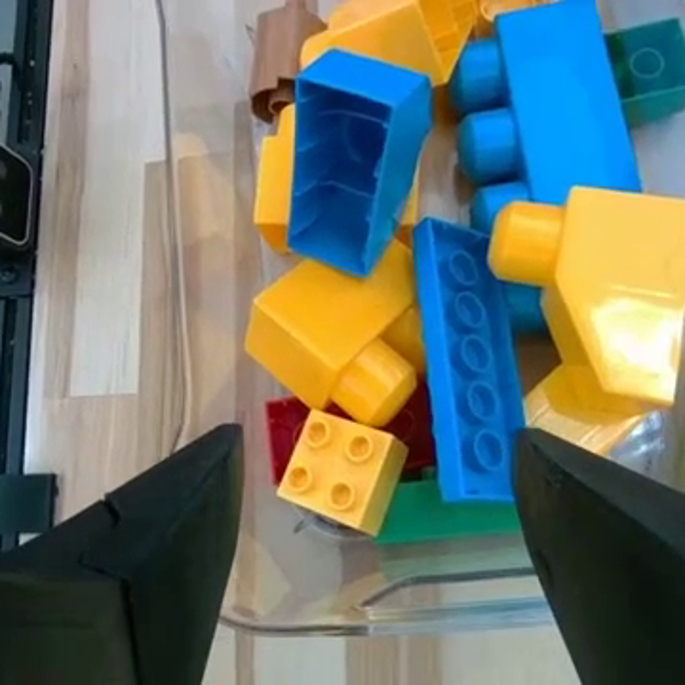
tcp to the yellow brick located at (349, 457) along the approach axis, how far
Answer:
8.0cm
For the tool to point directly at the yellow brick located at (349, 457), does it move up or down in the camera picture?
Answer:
down
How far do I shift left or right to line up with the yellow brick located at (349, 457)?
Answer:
0.2cm left
